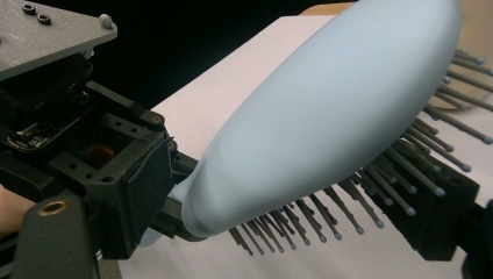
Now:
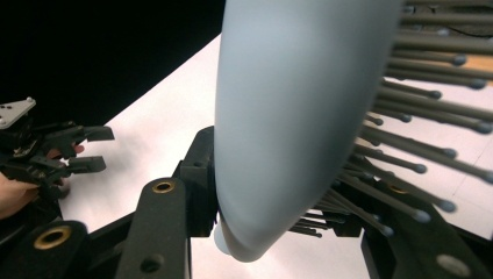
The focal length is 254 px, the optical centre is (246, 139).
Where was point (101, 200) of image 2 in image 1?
hidden
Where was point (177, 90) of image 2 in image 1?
[227, 72]
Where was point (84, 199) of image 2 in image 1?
hidden
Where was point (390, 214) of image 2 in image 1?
on the gripper
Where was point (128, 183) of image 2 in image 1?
hidden
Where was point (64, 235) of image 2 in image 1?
on the gripper
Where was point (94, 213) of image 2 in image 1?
hidden
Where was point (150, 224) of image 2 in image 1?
on the gripper
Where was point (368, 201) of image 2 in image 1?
on the gripper
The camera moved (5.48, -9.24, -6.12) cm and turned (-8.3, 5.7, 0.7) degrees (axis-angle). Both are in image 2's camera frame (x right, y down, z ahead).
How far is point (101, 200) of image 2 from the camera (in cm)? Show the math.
Same point in image 1: hidden, so can't triangulate
Depth by eye ≈ 38.0 cm
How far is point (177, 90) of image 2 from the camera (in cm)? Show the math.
Same point in image 1: (227, 72)
Lens distortion: small
Corrected for the turn = (227, 72) rotated by (8.3, -5.7, -0.7) degrees = (199, 30)
Disparity in y = 30 - 90 = -60 px
Pixels from centre = 30 - 139 = -109 px
Depth = (focal length × move down - pixels from centre × move ahead) / disparity = (254 × (-9.24) - (-109) × (-6.12)) / (-60) = (-2346.96 - 667.08) / (-60) = -3014.04 / (-60) = 50.2 cm
